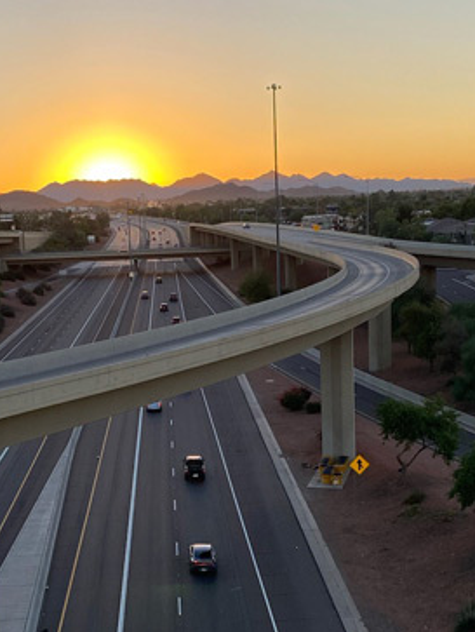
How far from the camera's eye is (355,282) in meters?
53.6

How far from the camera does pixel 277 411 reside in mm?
52169

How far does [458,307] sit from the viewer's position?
6582cm

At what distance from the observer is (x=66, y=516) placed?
35.3 meters

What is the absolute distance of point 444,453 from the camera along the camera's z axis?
37990mm

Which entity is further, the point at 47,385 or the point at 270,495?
the point at 270,495

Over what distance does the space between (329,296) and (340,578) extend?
19.1 m

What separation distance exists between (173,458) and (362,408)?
525 inches

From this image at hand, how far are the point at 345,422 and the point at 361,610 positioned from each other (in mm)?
15803

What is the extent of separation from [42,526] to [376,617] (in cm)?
1192

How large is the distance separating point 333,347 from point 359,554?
12.6 meters

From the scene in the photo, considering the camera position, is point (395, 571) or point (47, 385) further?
point (395, 571)

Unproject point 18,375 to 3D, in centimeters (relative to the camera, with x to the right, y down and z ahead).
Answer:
(-506, 137, 2478)

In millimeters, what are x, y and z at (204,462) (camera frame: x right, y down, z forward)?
(-1297, 5745, 42437)

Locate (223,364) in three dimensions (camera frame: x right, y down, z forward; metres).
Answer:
(-0.42, 1.44, 31.80)

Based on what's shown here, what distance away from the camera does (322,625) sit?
26.4 metres

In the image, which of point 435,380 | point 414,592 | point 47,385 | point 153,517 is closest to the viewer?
point 47,385

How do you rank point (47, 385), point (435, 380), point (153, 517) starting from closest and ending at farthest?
point (47, 385) < point (153, 517) < point (435, 380)

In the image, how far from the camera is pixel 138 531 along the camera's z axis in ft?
111

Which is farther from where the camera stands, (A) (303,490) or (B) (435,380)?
(B) (435,380)

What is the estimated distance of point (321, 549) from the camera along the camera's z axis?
3224cm

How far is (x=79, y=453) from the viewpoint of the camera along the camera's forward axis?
44.1m

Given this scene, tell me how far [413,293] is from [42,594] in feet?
160
